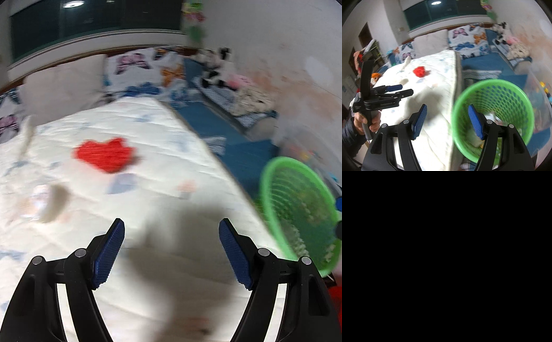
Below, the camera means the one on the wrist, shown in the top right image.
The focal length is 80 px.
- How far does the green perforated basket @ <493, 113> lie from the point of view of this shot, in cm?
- Approximately 32.9 cm.
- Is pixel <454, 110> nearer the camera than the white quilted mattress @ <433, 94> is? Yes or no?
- Yes
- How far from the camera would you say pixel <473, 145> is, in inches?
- That's 9.6 in.
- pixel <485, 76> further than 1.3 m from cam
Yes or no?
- No
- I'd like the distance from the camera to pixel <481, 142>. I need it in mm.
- Approximately 237 mm.
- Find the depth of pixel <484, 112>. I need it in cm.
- Its depth is about 36.9 cm.
